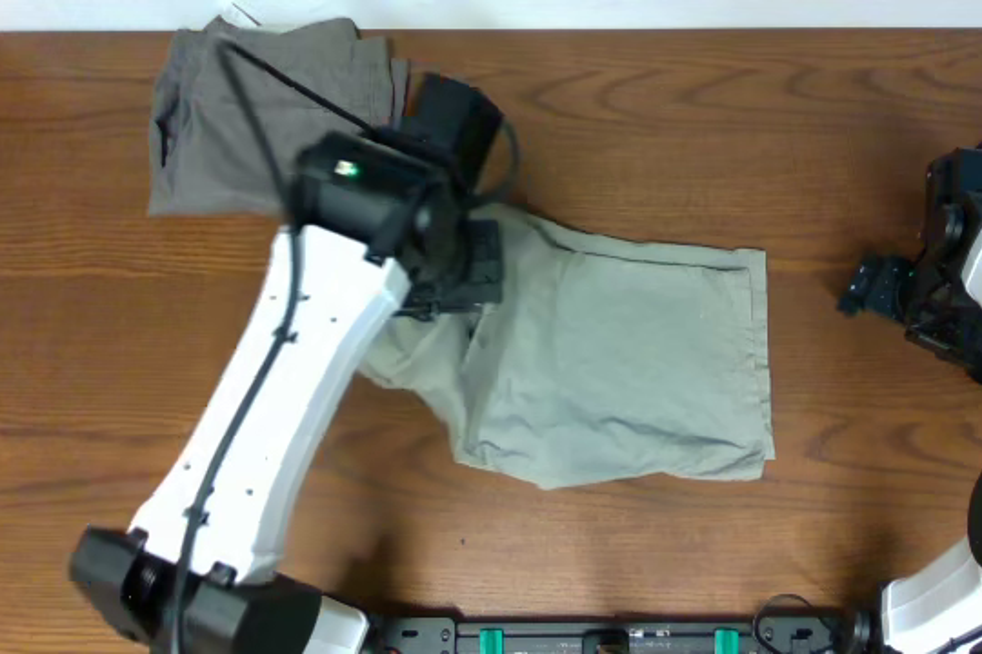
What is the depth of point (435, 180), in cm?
45.7
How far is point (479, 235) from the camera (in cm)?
62.9
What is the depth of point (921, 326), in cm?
78.1
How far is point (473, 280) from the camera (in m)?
0.62
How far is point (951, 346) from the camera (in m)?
0.78
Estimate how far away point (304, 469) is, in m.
0.45
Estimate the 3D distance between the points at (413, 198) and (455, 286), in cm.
16.8
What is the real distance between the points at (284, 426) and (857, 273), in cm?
61.0
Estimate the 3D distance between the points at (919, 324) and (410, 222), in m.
0.54
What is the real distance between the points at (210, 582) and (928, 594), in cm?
49.9
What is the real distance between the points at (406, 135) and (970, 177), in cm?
47.5
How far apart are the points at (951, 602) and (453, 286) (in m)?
0.41
